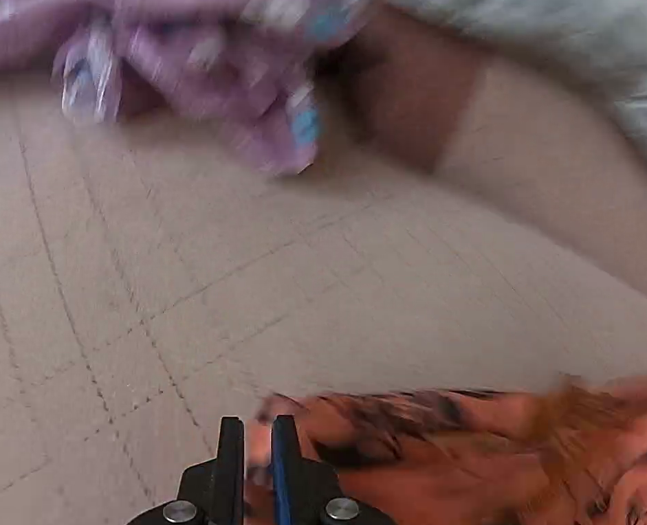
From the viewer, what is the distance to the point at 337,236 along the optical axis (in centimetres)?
23.4

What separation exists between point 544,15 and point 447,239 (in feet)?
0.602

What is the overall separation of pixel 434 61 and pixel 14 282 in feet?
1.054

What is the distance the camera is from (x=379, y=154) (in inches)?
12.30

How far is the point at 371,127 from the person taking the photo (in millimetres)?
349

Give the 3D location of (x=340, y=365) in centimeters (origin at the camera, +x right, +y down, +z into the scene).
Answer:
(0.8, 4.6, 18.5)

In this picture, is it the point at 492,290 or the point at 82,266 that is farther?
the point at 492,290

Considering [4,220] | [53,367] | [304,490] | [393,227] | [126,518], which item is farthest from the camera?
[393,227]

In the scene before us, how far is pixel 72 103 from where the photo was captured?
208 millimetres

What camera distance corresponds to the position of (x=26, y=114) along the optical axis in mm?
200

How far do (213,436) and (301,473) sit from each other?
0.068 metres

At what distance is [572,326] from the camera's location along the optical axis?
286mm

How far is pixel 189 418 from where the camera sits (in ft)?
0.472

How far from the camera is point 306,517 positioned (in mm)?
74

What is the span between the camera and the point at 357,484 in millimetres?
143

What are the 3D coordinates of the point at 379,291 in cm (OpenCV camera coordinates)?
(3.0, 1.5, 22.2)

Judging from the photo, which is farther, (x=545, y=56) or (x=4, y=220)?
(x=545, y=56)

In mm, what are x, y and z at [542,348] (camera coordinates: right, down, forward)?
(150, 52, 253)

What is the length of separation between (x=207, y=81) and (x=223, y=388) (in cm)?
16.7

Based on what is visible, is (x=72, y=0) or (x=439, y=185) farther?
(x=439, y=185)

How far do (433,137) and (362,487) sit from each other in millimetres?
288

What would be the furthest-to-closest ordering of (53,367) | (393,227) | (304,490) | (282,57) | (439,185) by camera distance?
(439,185), (393,227), (282,57), (53,367), (304,490)

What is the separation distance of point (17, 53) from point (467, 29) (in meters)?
0.316
